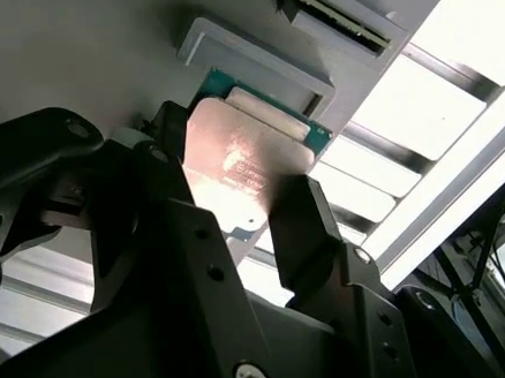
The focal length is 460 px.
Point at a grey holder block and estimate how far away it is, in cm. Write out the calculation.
Position in the image: (211, 45)
Edge pixels: (186, 35), (330, 99)
Size in the image = sqrt((330 - 186)^2 + (99 - 35)^2) = 158 px
Actual size: about 5.7 cm
Depth = focal length * actual size / size in the image = 460 * 5.7 / 158 = 16.6 cm
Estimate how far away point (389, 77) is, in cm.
18.1
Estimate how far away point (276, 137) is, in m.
0.14
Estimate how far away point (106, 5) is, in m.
0.16
